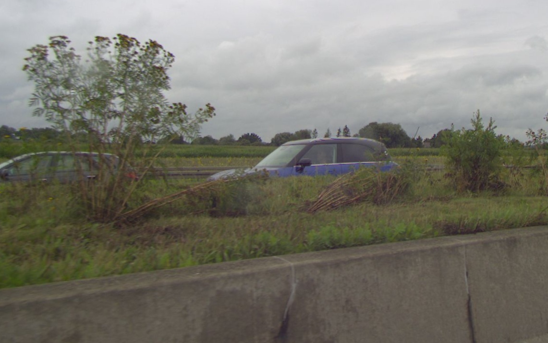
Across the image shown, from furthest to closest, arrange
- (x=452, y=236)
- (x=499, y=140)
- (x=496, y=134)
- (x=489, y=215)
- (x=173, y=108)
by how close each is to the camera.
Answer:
(x=499, y=140)
(x=496, y=134)
(x=173, y=108)
(x=489, y=215)
(x=452, y=236)

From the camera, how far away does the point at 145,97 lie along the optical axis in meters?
3.70

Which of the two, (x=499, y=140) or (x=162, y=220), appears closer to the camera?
(x=162, y=220)

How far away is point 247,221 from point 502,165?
142 inches

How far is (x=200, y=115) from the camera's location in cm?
416

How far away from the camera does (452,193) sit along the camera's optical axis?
5.09 metres

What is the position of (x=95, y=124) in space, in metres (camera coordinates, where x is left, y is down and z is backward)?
(1.31, -0.34, -3.62)

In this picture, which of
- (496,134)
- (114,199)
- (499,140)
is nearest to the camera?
(114,199)

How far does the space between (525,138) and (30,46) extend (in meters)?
5.91

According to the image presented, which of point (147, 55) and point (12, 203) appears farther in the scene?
point (12, 203)

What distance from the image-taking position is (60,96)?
11.9 ft

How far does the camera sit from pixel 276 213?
395 cm

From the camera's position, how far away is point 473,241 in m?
2.72

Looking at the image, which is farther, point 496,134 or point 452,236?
point 496,134

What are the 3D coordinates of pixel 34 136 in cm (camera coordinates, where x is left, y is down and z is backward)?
(188, -28, -391)

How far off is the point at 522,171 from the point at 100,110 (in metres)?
5.68

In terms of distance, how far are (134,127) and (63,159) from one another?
628 millimetres

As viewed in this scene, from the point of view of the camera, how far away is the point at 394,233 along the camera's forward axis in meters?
2.78

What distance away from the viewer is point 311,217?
12.4ft

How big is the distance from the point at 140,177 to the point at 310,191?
194cm

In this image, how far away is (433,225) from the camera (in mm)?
2985

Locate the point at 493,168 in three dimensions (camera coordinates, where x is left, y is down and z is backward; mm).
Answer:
(-2595, -27, -5389)

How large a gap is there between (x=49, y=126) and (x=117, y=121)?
493 millimetres
